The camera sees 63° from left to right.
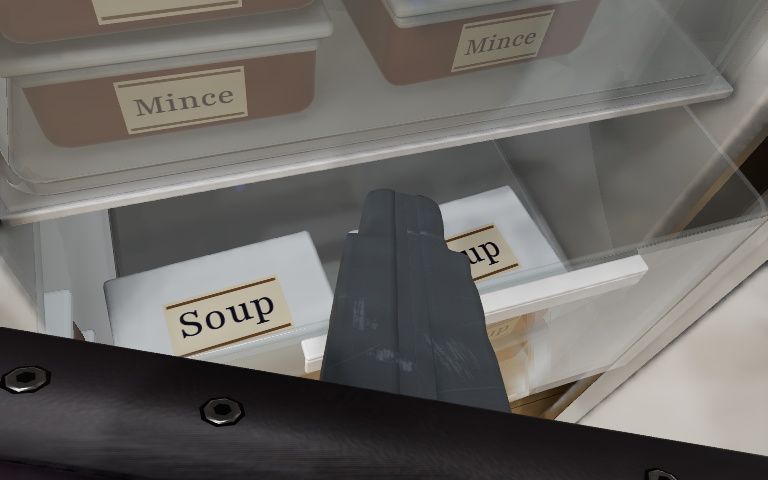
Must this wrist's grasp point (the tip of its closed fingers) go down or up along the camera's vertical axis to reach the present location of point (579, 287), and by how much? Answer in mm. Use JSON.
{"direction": "down", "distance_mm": 29}

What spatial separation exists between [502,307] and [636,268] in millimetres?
86

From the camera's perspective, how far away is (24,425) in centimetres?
6.0

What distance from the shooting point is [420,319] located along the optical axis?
11.6cm

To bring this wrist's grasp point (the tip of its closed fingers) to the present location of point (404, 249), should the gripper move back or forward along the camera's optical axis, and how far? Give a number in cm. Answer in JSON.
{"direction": "back", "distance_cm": 4.2}

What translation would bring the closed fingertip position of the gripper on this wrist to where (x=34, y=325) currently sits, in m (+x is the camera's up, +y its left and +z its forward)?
(-0.050, 0.195, 0.155)

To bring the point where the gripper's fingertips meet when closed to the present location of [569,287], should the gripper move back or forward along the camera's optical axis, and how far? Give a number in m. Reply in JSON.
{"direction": "forward", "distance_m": 0.152}

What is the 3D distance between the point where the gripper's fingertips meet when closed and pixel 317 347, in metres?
0.132

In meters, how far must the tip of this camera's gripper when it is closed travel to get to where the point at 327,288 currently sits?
0.265

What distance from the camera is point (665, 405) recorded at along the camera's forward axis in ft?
1.923

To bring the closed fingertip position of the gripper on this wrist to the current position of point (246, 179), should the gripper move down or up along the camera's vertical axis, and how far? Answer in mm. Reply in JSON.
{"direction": "up", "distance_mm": 29}

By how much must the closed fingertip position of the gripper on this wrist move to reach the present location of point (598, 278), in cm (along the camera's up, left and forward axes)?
(-2.4, -11.5, 15.8)

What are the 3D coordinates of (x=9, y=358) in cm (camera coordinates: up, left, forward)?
(-1.3, 4.1, 6.8)

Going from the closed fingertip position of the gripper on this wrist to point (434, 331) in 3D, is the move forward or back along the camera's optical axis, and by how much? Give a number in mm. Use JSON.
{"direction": "back", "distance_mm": 74}

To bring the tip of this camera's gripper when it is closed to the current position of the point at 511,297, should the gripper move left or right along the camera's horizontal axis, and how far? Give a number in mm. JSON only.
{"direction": "right", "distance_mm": 64}

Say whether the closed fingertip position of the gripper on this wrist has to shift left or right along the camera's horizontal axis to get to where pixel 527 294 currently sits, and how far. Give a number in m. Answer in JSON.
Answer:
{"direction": "right", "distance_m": 0.073}

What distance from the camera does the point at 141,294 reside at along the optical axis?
1.391ft

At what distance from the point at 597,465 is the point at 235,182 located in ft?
0.934

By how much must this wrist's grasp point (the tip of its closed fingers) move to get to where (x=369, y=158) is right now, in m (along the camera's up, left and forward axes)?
(0.043, 0.012, 0.165)
